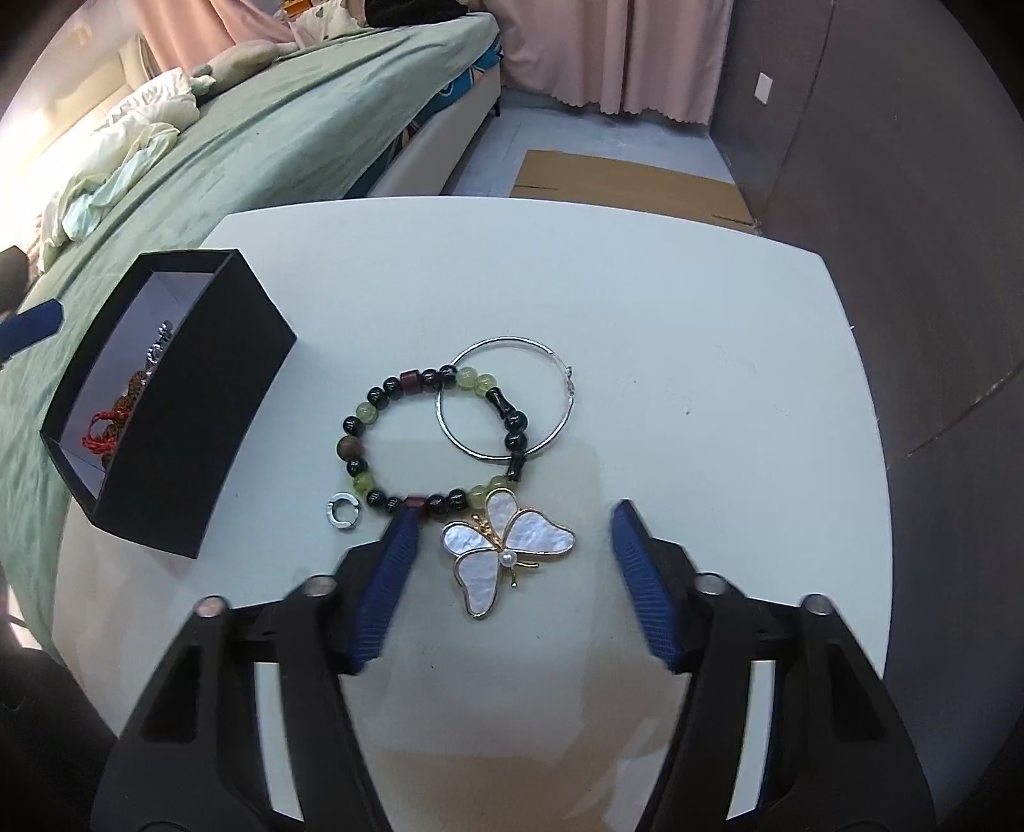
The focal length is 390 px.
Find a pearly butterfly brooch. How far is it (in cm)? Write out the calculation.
Location: (510, 536)
Opposite edges: (455, 578), (540, 513)
Apparent size = sqrt((540 - 455)^2 + (578 - 513)^2) = 107 px
Real size ≈ 3.5 cm
Distance = focal length * real size / apparent size = 390 * 3.5 / 107 = 12.8 cm
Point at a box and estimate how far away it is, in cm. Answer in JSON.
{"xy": [549, 175], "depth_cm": 97.9}
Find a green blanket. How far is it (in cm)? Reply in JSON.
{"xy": [300, 131], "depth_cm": 33.4}
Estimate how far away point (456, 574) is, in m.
0.118
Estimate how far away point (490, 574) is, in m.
0.117
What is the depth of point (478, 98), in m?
0.887
